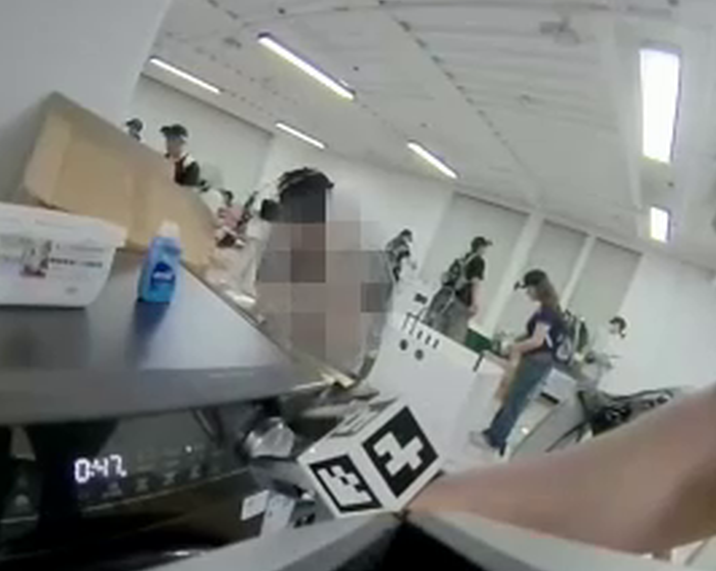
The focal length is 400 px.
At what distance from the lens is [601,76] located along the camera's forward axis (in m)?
2.325

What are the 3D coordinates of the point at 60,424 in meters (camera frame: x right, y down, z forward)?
(-0.227, 0.101, 0.262)

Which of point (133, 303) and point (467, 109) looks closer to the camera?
point (133, 303)

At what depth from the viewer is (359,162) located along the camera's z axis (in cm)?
522.7

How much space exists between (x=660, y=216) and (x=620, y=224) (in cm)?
58.5

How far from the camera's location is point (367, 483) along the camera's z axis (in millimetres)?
266

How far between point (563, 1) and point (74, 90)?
2.408 metres

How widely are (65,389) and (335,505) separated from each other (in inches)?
9.57

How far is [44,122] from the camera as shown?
0.836m

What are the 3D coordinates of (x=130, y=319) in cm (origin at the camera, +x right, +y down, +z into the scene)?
(-28.7, 3.9, 47.7)

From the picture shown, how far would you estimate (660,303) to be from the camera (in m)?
3.707

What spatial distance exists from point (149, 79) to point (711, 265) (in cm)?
739.6

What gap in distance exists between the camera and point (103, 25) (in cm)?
128.2

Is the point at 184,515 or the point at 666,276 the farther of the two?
the point at 666,276

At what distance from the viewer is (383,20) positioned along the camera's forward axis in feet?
9.696

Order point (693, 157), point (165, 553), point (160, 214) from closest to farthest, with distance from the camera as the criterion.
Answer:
point (165, 553) → point (160, 214) → point (693, 157)

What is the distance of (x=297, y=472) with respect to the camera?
341mm

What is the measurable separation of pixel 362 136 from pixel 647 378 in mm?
4275

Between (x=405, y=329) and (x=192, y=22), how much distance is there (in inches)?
167.10

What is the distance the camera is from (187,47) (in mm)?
4579

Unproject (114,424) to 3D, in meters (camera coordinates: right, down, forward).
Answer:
(-0.201, 0.110, 0.295)

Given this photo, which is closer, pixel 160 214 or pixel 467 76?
pixel 160 214

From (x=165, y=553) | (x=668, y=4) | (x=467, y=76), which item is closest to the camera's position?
(x=165, y=553)
